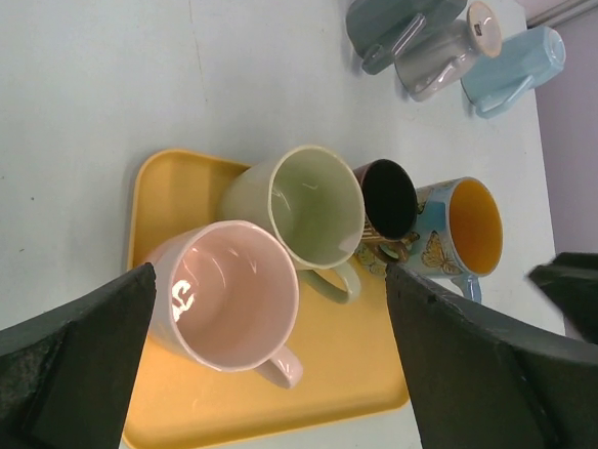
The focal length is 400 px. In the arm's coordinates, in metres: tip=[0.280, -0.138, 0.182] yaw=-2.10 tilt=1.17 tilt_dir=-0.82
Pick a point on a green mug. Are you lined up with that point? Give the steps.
Green mug: pixel (303, 195)
Spot straight below the gripper: (140, 287)
Error right in the image ≈ 0.122 m
Error up in the image ≈ 0.079 m
Image right, in the arm's axes = (cos(yaw), sin(yaw)) = (cos(-2.10), sin(-2.10)) = (-0.505, -0.863)
Image up, in the arm's axes = (-sin(yaw), cos(yaw)) = (0.863, -0.505)
Move = error right × image right + error up × image up = 0.122 × (-0.505, -0.863) + 0.079 × (0.863, -0.505) = (0.007, -0.145) m
Target = tip + move = (0.280, -0.138) + (0.007, -0.145) = (0.287, -0.283) m
Distance to move = √(0.007² + (-0.145)²) = 0.145 m
Lined up (within 0.02 m)? 0.145 ≥ 0.02, so no
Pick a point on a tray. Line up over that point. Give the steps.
Tray: pixel (186, 407)
Spot straight below the gripper: (140, 287)
Error right in the image ≈ 0.039 m
Error up in the image ≈ -0.086 m
Image right, in the arm's axes = (cos(yaw), sin(yaw)) = (cos(-2.10), sin(-2.10)) = (-0.505, -0.863)
Image up, in the arm's axes = (-sin(yaw), cos(yaw)) = (0.863, -0.505)
Move = error right × image right + error up × image up = 0.039 × (-0.505, -0.863) + (-0.086) × (0.863, -0.505) = (-0.094, 0.010) m
Target = tip + move = (0.280, -0.138) + (-0.094, 0.010) = (0.186, -0.128) m
Distance to move = √((-0.094)² + 0.010²) = 0.095 m
Lined up before moving (within 0.02 m)? 0.095 ≥ 0.02, so no
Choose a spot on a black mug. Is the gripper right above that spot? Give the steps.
Black mug: pixel (398, 12)
Spot straight below the gripper: (140, 287)
Error right in the image ≈ 0.224 m
Error up in the image ≈ 0.280 m
Image right, in the arm's axes = (cos(yaw), sin(yaw)) = (cos(-2.10), sin(-2.10)) = (-0.505, -0.863)
Image up, in the arm's axes = (-sin(yaw), cos(yaw)) = (0.863, -0.505)
Move = error right × image right + error up × image up = 0.224 × (-0.505, -0.863) + 0.280 × (0.863, -0.505) = (0.129, -0.335) m
Target = tip + move = (0.280, -0.138) + (0.129, -0.335) = (0.409, -0.473) m
Distance to move = √(0.129² + (-0.335)²) = 0.359 m
Lined up (within 0.02 m)? 0.359 ≥ 0.02, so no
